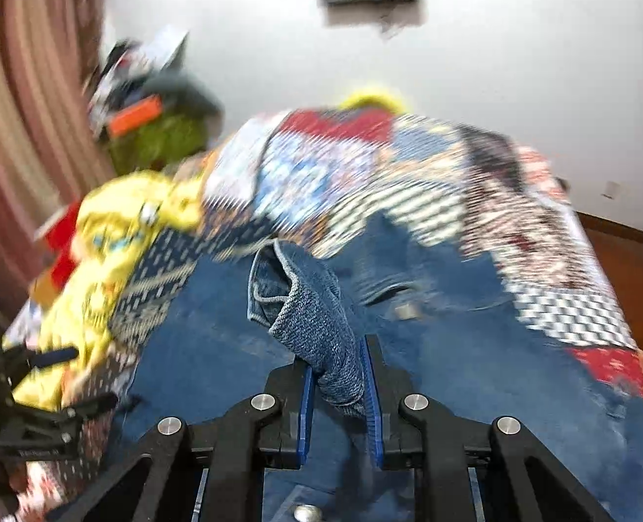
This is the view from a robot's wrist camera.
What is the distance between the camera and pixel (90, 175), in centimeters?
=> 129.7 centimeters
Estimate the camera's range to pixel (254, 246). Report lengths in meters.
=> 0.484 meters
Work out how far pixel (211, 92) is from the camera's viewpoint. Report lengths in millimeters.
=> 1428 millimeters
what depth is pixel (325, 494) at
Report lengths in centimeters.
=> 17.7 centimeters
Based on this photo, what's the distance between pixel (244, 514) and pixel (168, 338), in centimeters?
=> 30.1 centimeters
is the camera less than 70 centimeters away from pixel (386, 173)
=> Yes
